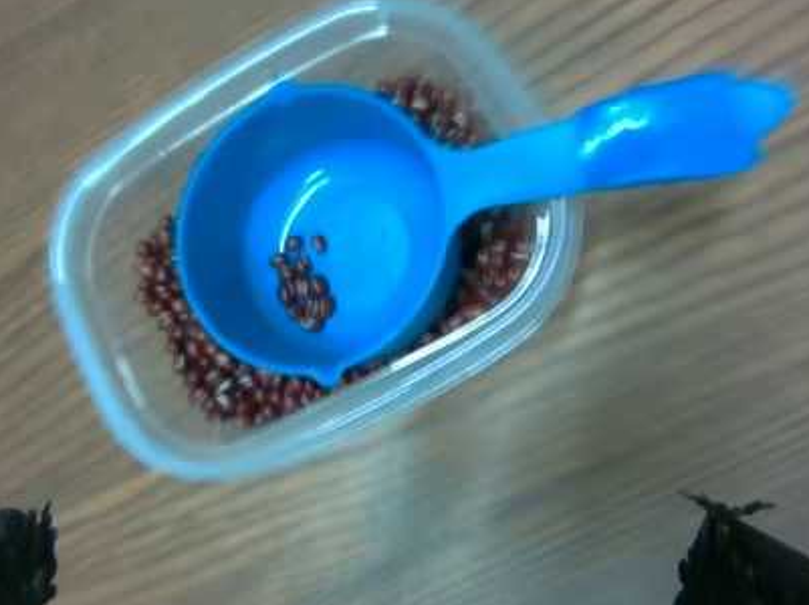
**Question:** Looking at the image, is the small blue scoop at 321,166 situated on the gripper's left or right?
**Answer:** The answer is left.

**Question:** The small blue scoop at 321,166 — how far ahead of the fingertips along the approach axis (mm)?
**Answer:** Still 162 mm.

